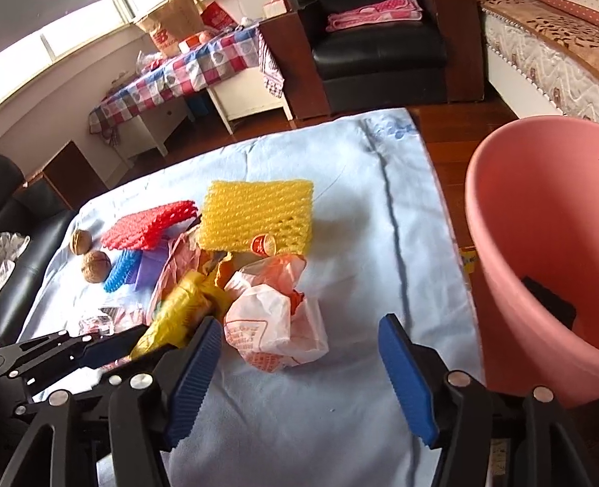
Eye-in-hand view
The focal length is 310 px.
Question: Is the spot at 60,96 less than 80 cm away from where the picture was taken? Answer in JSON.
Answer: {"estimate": false}

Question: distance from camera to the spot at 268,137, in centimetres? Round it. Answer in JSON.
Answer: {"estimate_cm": 32}

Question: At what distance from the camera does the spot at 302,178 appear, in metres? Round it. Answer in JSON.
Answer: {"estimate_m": 0.28}

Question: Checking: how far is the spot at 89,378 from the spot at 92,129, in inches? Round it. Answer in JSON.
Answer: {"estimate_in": 78}

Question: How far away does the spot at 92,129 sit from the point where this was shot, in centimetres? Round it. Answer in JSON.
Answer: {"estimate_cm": 155}

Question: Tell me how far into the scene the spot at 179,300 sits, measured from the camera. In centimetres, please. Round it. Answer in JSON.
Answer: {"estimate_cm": 17}

